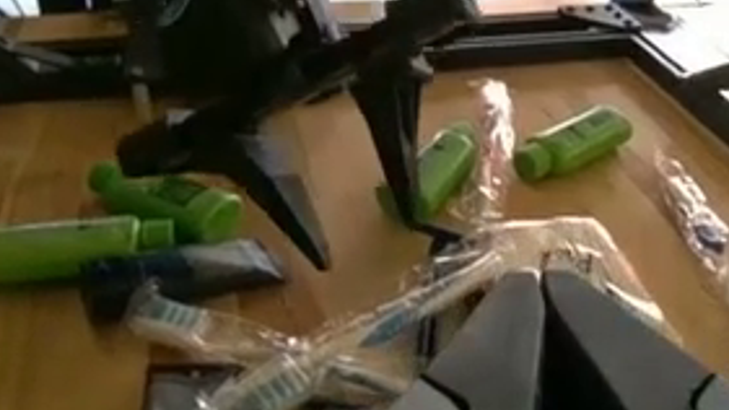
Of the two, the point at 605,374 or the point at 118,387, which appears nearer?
the point at 605,374

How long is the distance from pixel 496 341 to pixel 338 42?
322 millimetres

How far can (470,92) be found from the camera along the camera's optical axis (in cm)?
67.6

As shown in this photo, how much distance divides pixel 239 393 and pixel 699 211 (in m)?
0.301

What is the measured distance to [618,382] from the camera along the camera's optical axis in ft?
0.235

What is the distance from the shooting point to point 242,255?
0.479 m

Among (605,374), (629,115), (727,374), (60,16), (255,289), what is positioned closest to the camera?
(605,374)

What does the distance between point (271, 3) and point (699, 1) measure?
3344mm

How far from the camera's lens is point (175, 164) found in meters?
0.413

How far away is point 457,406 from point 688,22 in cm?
341.1

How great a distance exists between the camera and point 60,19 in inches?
30.83

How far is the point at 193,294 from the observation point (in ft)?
1.494

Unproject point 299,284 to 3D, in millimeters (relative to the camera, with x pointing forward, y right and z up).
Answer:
(474, -34, -43)

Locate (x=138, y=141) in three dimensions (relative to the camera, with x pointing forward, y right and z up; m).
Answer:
(0.414, -0.106, 0.031)

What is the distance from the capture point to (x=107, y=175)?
528 millimetres

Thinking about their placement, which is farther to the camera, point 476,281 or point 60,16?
point 60,16

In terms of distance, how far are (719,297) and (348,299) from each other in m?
0.207

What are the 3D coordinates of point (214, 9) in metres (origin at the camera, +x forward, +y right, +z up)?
(0.369, -0.064, 0.085)

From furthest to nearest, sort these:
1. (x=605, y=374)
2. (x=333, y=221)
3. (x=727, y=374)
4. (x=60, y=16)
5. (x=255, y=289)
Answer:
(x=60, y=16), (x=333, y=221), (x=255, y=289), (x=727, y=374), (x=605, y=374)

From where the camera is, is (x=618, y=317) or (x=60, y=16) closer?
(x=618, y=317)

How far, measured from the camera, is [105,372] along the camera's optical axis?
420 millimetres

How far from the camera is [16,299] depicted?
0.465 meters

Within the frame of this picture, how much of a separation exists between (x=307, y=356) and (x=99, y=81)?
1.196 feet
